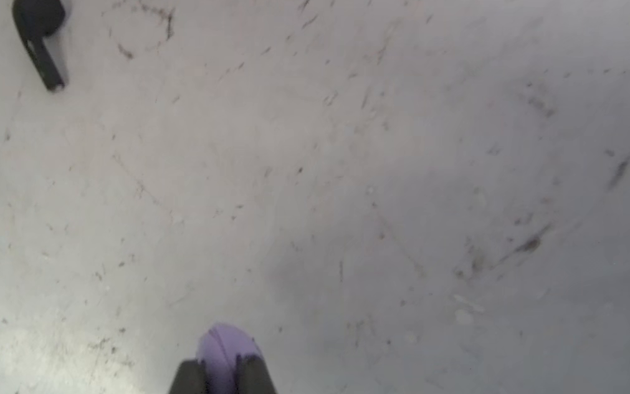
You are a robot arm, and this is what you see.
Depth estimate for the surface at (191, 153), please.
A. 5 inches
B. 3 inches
A
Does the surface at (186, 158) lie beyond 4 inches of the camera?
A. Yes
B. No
A
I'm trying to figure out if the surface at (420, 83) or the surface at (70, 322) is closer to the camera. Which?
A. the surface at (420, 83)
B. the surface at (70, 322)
B
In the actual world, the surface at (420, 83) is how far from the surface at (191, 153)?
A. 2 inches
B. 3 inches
B
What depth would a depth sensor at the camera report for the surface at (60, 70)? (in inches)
5 inches
